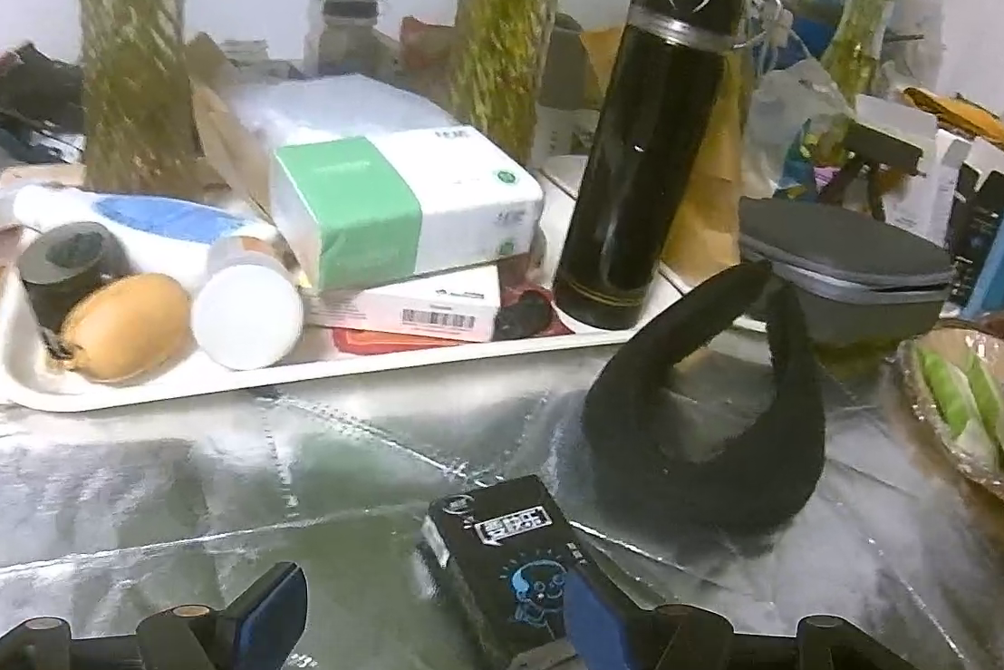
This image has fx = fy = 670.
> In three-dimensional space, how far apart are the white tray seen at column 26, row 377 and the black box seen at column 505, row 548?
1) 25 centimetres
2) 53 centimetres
1)
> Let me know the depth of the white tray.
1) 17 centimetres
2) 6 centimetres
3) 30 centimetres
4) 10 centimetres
3)
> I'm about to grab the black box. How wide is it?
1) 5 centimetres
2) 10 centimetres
1)
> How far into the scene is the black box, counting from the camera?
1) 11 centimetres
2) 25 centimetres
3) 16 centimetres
2)
